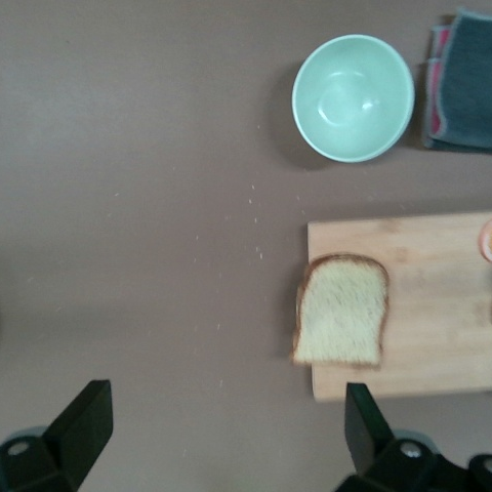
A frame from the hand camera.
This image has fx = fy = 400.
Toward the blue bowl located at (353, 89), the slice must move in the image in this vertical direction: up.
The slice is out of line with the gripper, and to fix that it must be moved in the image to the left.
As viewed by the camera, the gripper fingers sit, relative to the blue bowl located at (353, 89), on the left.
